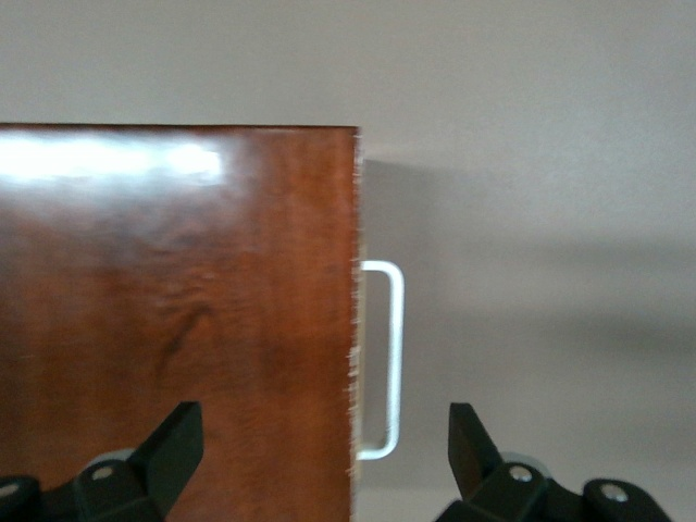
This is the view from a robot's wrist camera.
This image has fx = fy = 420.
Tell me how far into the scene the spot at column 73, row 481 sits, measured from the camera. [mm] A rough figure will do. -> 101 mm.
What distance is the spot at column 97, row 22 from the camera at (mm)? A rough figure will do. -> 446 mm.
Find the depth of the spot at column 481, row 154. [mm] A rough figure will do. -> 464 mm.
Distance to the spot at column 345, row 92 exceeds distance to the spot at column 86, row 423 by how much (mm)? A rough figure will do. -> 168 mm.
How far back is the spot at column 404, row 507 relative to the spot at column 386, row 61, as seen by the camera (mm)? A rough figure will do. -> 79 mm.
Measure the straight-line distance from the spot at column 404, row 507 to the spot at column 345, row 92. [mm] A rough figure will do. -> 502 mm.
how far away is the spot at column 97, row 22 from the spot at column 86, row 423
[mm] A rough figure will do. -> 411 mm.
